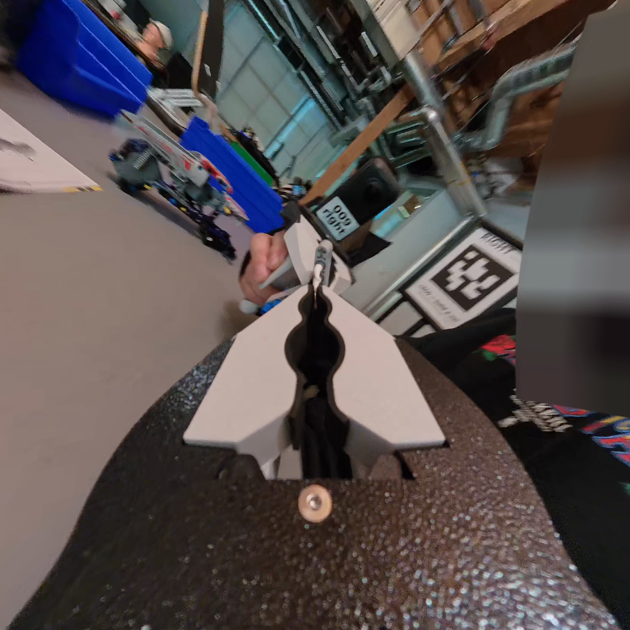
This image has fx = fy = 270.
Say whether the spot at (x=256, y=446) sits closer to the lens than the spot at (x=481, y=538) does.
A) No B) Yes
A

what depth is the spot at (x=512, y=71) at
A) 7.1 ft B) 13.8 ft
A

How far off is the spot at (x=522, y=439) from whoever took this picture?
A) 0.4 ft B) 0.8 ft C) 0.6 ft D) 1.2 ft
B

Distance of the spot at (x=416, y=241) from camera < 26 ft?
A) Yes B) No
A

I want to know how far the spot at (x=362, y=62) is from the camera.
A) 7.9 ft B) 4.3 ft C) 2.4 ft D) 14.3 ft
D

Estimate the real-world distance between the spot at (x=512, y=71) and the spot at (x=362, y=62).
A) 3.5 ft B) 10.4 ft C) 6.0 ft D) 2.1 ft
B

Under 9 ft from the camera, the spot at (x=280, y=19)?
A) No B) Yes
A

